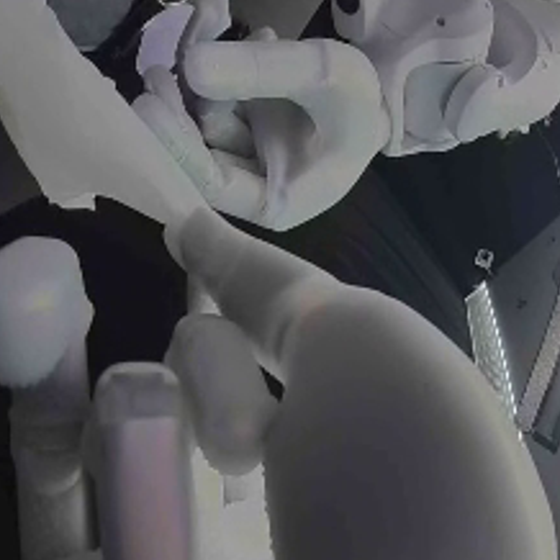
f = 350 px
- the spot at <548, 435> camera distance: 49.8 centimetres
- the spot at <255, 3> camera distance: 45.1 centimetres
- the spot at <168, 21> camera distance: 32.7 centimetres
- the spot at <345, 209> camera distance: 190.2 centimetres
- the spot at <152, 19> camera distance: 30.7 centimetres
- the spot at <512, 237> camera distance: 243.0 centimetres
